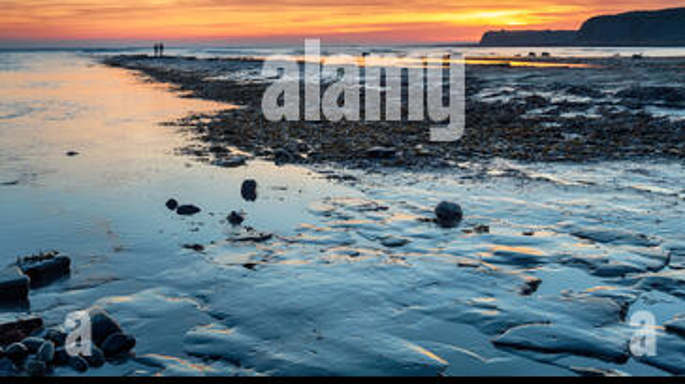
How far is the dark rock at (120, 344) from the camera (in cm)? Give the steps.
Edge pixels: (101, 344), (136, 344)
Actual size ≈ 32.9 cm
Size in pixels = 136 − 101 = 35 px
Focal length ≈ 560 px
Distance from the camera = focal length × actual size / size in pixels = 560 × 32.9 / 35 = 526.4 cm
